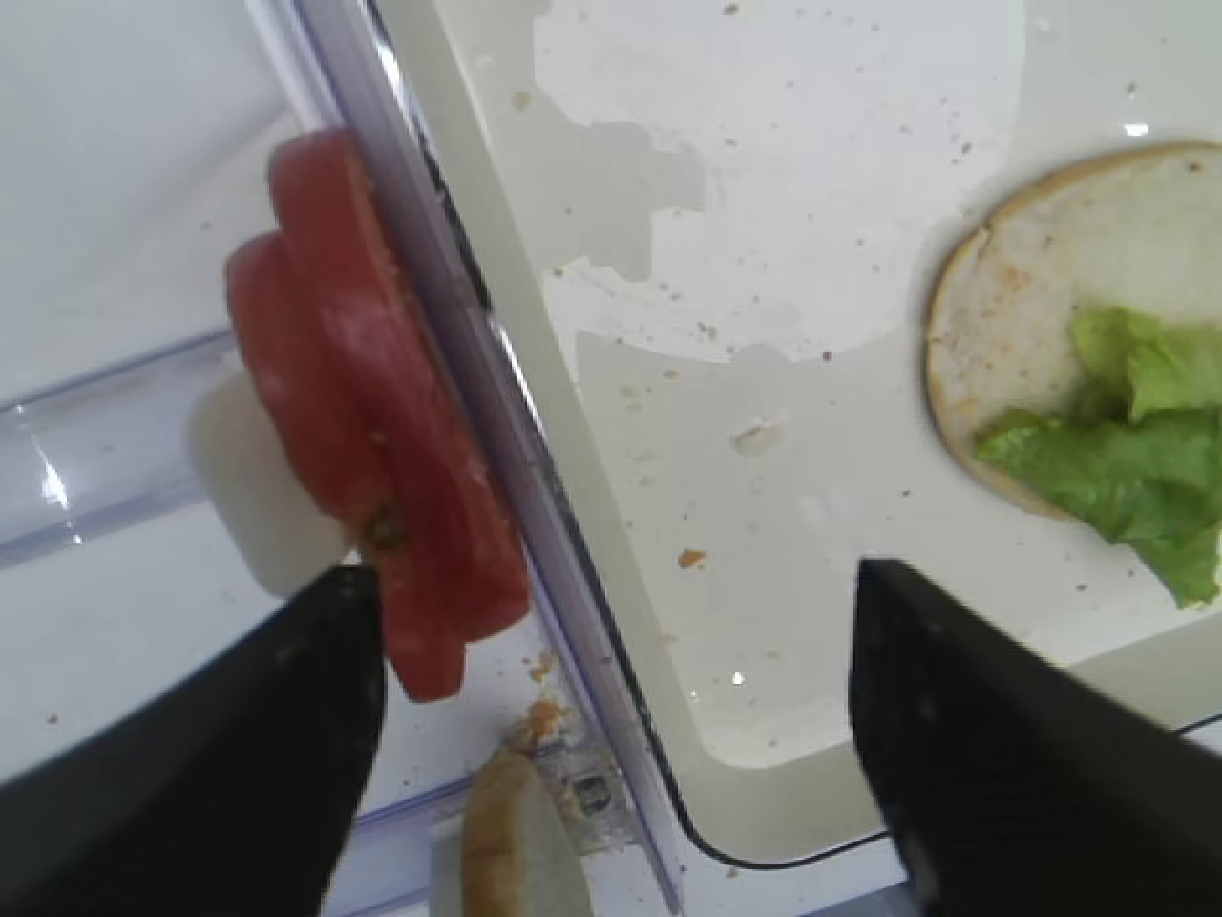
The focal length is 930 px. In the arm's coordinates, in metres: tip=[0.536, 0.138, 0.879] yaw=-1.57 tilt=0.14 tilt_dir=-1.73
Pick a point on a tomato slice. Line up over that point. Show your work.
Tomato slice: pixel (468, 545)
Spot straight below the gripper: (552, 375)
Error right in the picture ≈ -0.019 m
Error up in the picture ≈ -0.005 m
Picture right, in the arm's axes = (cos(yaw), sin(yaw)) = (cos(-1.57), sin(-1.57)) = (0.001, -1.000)
Picture up, in the arm's axes = (-sin(yaw), cos(yaw)) = (1.000, 0.001)
Move = error right × picture right + error up × picture up = -0.019 × (0.001, -1.000) + (-0.005) × (1.000, 0.001) = (-0.005, 0.019) m
New position = tip + move = (0.536, 0.138) + (-0.005, 0.019) = (0.531, 0.157) m
Distance to move = √((-0.005)² + 0.019²) = 0.01965 m
Already lined up (within 0.02 m)? 0.01965 < 0.02, so yes
